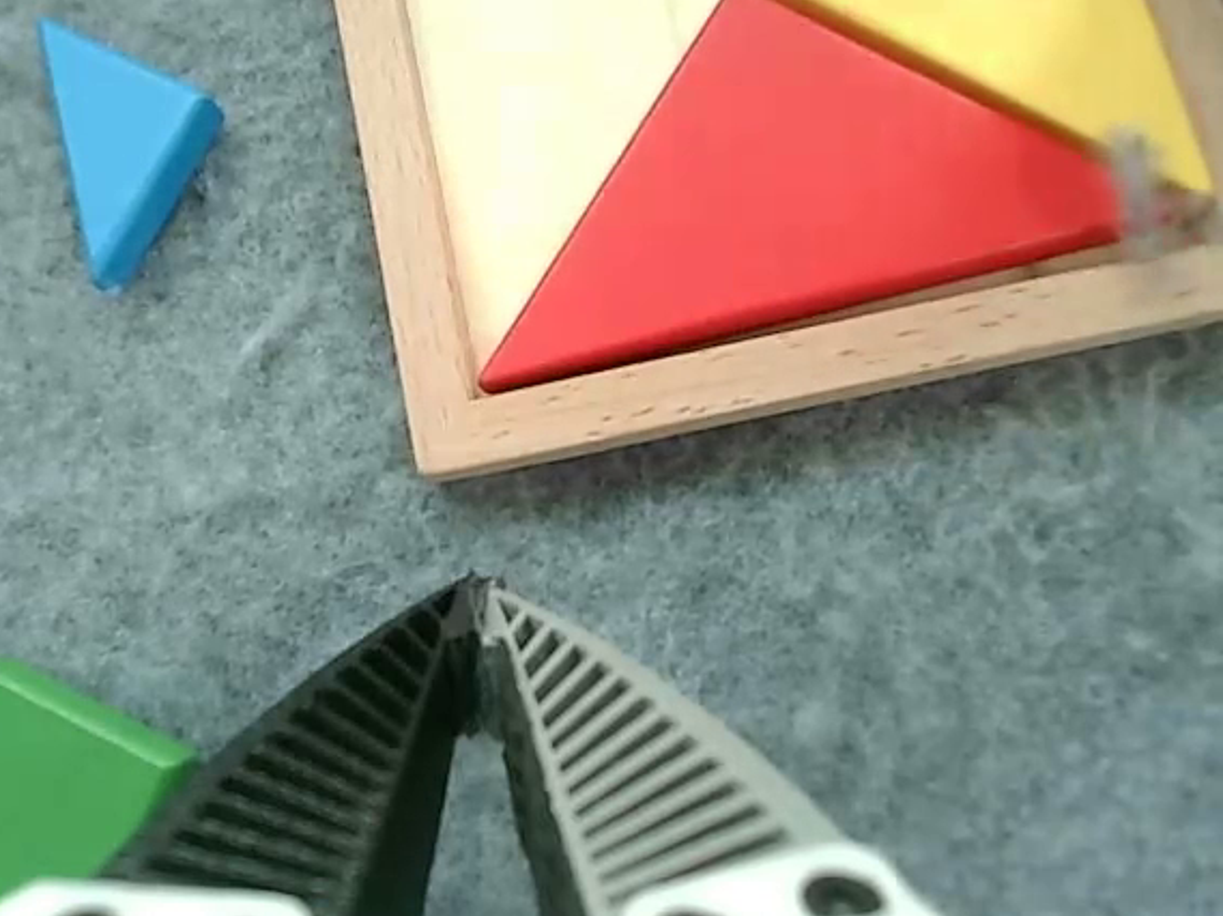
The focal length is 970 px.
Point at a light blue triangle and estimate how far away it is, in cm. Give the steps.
Pixel: (121, 145)
Opposite edges: (67, 156), (219, 126)
Apparent span = sqrt((219 - 67)^2 + (156 - 126)^2) = 155 px
True span: about 2.3 cm
Distance from the camera = focal length * true span / apparent span = 970 * 2.3 / 155 = 14.4 cm
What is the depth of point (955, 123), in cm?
13.0
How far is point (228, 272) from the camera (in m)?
0.153
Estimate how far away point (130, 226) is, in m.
0.149
